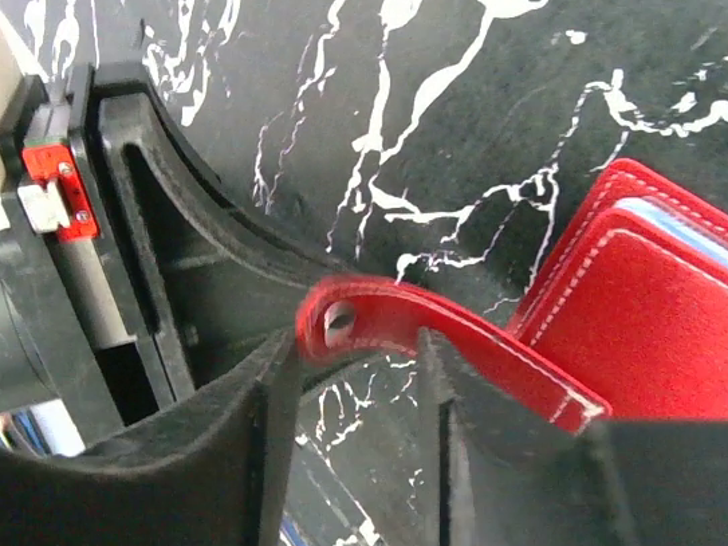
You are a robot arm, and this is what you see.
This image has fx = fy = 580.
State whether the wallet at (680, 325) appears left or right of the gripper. Right.
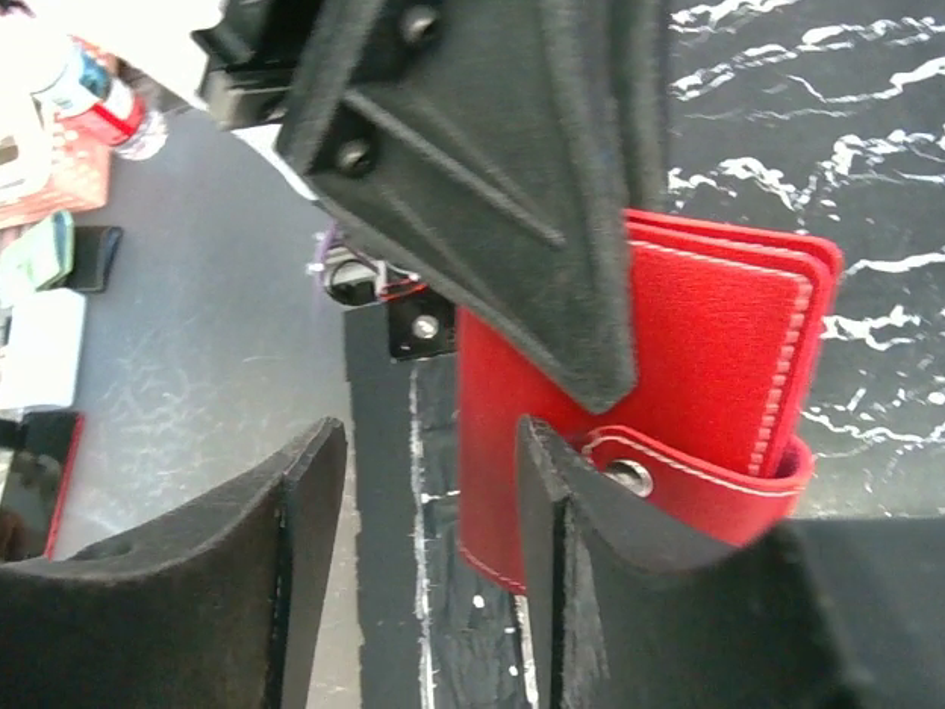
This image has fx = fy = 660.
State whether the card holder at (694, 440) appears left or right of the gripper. Right.
